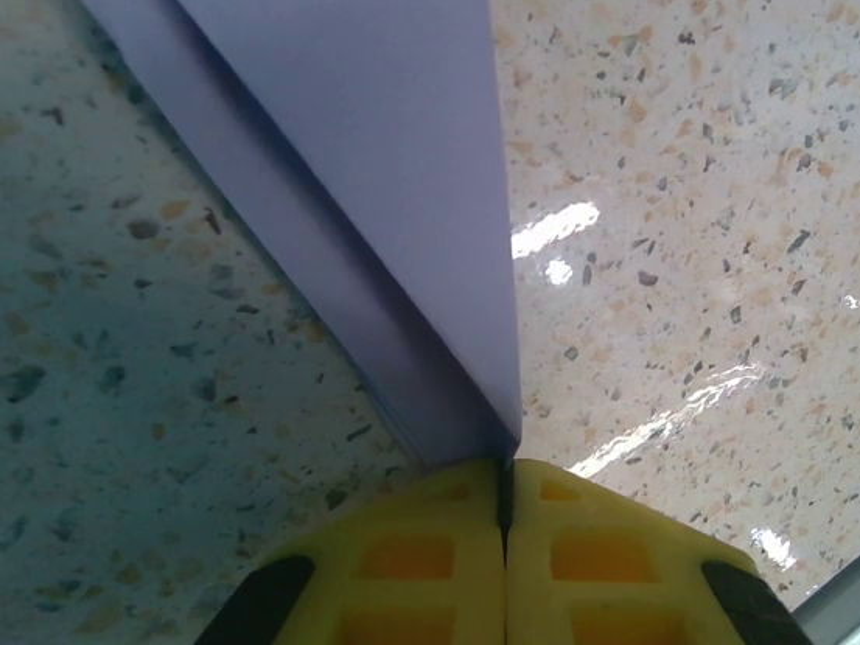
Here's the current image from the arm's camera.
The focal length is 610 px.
Which direction along the image's vertical axis must the gripper shift to point at the lavender paper at 342,101? Return JSON.
Answer: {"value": "up"}
Which way must you shift to be aligned with the lavender paper at 342,101: left or right? Return JSON.
Answer: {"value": "left"}
